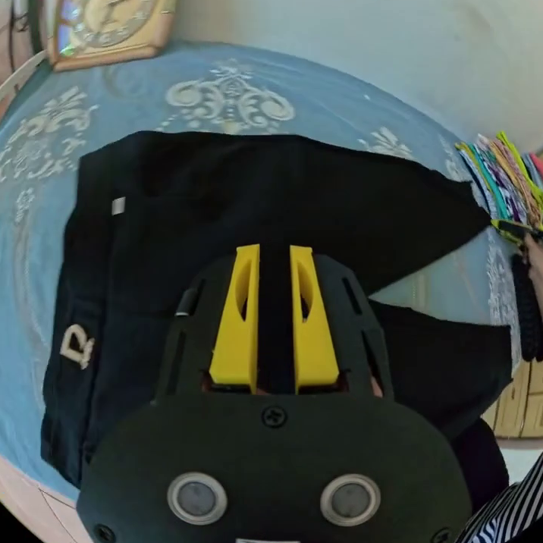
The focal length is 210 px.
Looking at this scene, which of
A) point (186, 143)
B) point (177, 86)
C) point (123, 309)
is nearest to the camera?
point (123, 309)

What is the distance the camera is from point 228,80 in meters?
0.340

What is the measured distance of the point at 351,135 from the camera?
0.381 meters

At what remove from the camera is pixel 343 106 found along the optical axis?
16.23 inches

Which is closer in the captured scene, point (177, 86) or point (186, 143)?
point (186, 143)

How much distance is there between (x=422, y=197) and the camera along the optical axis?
1.201 feet

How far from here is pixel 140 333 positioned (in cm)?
18.8

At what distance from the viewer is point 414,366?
0.861 ft

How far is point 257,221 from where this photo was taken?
0.249 meters

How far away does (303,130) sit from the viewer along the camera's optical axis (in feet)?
1.131

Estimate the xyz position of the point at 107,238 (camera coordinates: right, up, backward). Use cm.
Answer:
(-18.5, 3.4, -19.6)

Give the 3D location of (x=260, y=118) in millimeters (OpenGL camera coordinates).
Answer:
(-21, 276, -326)

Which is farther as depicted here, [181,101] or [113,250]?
[181,101]

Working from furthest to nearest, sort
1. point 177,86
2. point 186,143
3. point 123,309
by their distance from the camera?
point 177,86 > point 186,143 > point 123,309

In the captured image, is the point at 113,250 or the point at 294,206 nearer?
the point at 113,250

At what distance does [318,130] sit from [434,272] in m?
0.357

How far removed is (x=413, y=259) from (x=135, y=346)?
414 millimetres

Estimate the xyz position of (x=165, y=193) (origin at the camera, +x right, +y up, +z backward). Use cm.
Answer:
(-12.6, 9.1, -22.5)

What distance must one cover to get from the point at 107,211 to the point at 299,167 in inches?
10.29

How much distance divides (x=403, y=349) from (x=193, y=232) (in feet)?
1.052

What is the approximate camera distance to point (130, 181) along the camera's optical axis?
21.3 cm

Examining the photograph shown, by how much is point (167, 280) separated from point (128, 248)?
5.8cm

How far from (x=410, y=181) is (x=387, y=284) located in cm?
24.7
